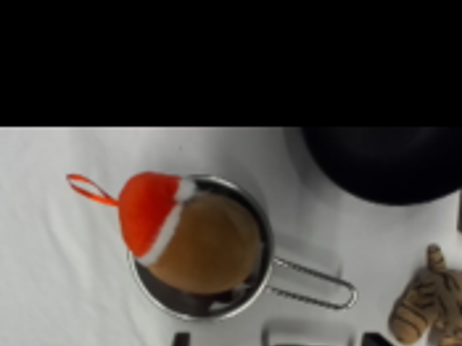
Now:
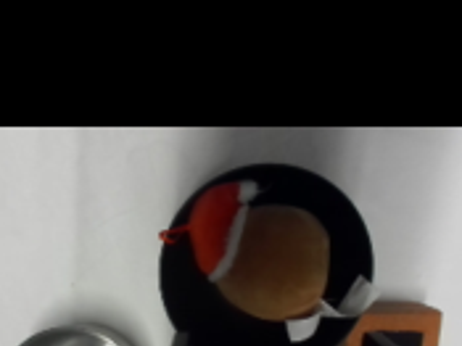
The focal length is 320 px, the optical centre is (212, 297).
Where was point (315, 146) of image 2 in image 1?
out of view
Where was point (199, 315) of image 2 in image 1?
[326, 157]
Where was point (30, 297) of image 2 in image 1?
[138, 167]
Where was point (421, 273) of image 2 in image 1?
out of view
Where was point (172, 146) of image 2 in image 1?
out of view
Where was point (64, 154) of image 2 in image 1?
out of view
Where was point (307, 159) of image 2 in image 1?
out of view
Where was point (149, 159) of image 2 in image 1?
out of view
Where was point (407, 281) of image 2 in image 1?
out of view
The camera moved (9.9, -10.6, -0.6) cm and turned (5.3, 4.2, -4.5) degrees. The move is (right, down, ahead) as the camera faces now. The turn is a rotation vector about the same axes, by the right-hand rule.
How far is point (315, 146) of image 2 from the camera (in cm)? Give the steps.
Same point in image 1: out of view, so can't triangulate
Depth ≈ 29.9 cm
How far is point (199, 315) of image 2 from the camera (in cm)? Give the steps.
Same point in image 1: (326, 157)
Lens distortion: small
Corrected for the turn = (326, 157) rotated by (-5.3, -4.2, 4.5) degrees = (306, 202)
Disparity in y = 202 - 315 = -113 px
Pixels from centre = 202 - 297 = -95 px
Depth = (focal length * move down - pixels from centre * move ahead) / disparity = (320 * (-10.6) - (-95) * (-0.6)) / (-113) = (-3392 - 57) / (-113) = -3449 / (-113) = 30.5 cm
